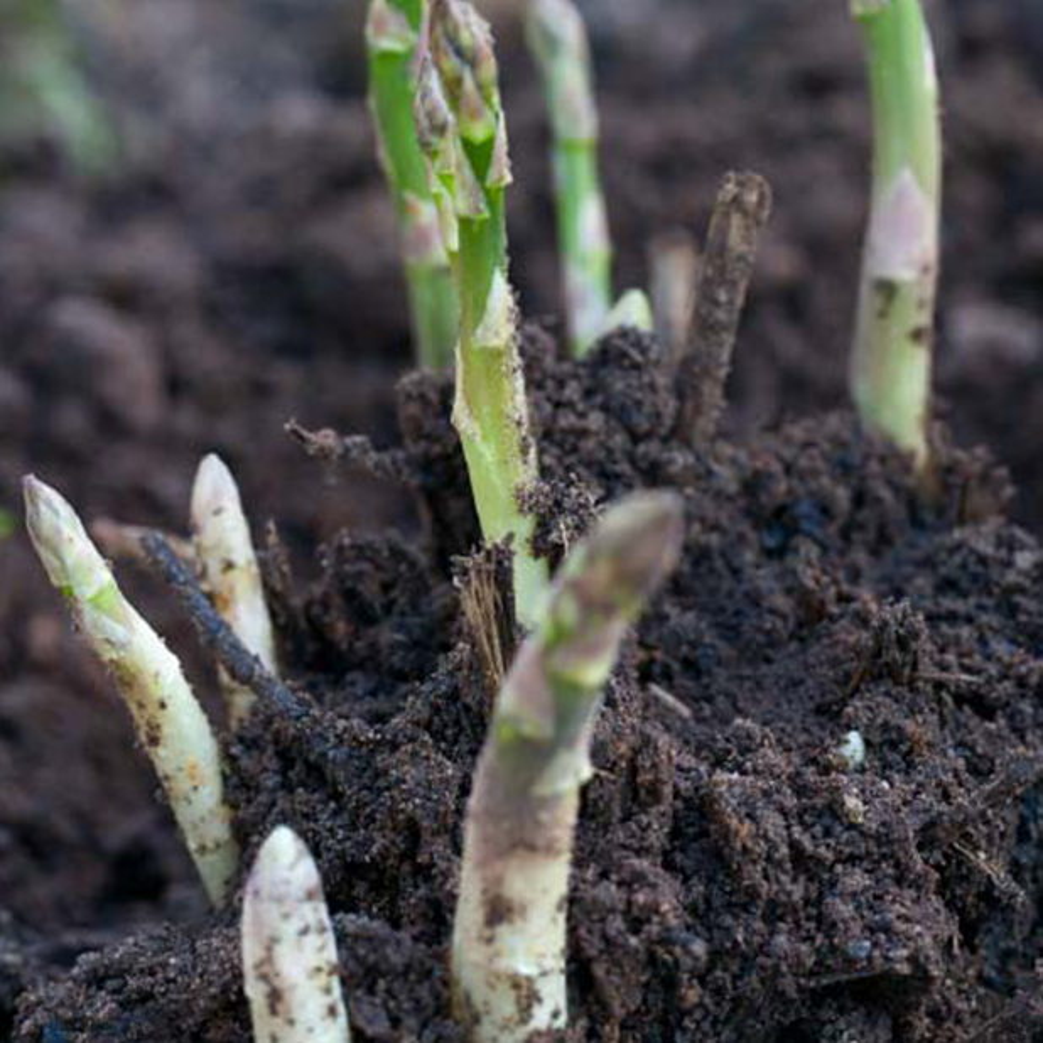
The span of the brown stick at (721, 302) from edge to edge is 1.0 centimeters.
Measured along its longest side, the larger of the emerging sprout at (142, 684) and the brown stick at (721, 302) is the emerging sprout.
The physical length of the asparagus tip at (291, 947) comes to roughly 3.6 centimeters.
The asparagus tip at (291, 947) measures 1.5 centimeters across.
